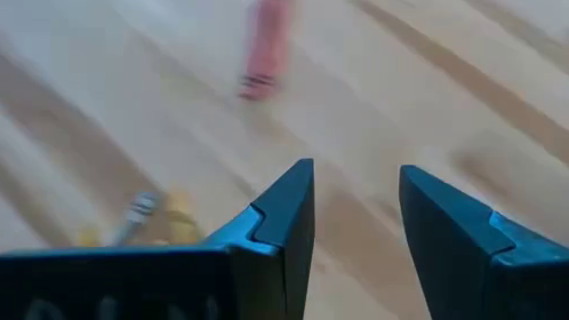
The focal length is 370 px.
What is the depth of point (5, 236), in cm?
26.6
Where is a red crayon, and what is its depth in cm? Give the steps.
Location: (267, 47)
Endpoints: (251, 33), (286, 38)
Span in the image = √((286 − 251)² + (38 − 33)²) = 35 px
Physical span ≈ 2.5 cm
Depth = focal length × physical span ÷ span in the image = 370 × 2.5 ÷ 35 = 26.4 cm
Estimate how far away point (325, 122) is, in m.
0.240
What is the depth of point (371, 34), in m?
0.241
